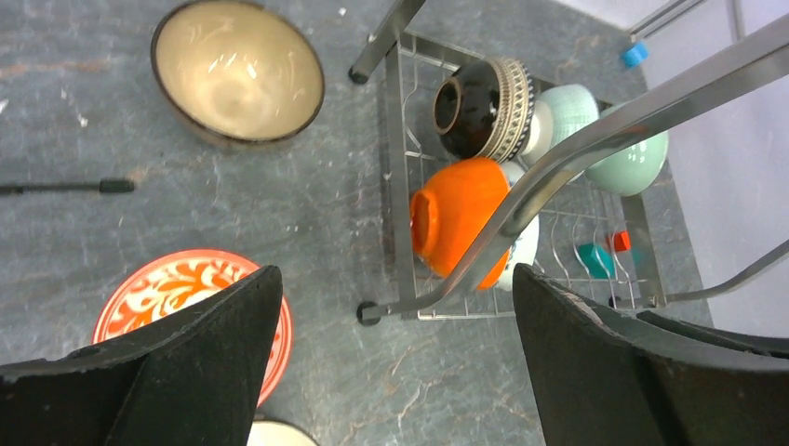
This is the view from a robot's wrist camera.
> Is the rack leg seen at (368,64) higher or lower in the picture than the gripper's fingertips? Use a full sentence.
The rack leg seen at (368,64) is higher in the picture.
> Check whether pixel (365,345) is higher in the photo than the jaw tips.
No.
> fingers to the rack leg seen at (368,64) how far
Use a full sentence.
The gap from the gripper tips to the rack leg seen at (368,64) is around 33.4 centimetres.
